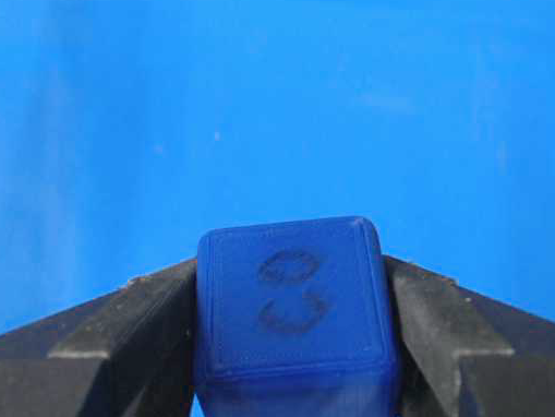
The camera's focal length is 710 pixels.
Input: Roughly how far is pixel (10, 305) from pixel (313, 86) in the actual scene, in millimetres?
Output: 199
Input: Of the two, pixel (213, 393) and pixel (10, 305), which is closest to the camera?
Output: pixel (213, 393)
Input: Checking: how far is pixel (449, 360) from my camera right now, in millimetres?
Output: 96
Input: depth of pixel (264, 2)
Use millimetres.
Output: 426
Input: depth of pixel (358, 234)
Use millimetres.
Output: 137
